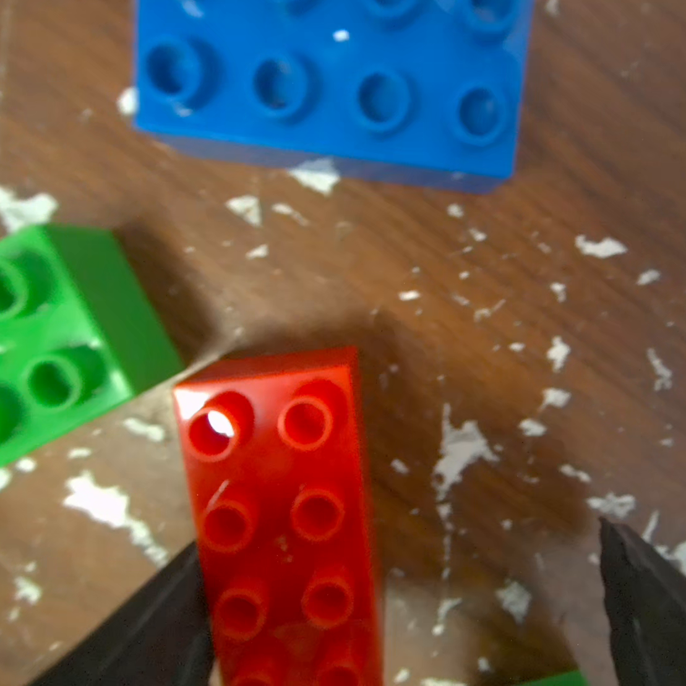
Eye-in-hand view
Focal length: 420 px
To tow the green square brick near (15, 343) over to the long blue brick near (335, 60), which way should the robot drag it, right or left? Answer: right
If paint floods the photo upward from the bottom, does the green square brick near (15, 343) stay clear of it longer than the long blue brick near (335, 60)? Answer: no
If a scanner swept across the photo starting from its left edge, which would it reach first, the green square brick near (15, 343) or the long red brick near (284, 522)? Answer: the green square brick
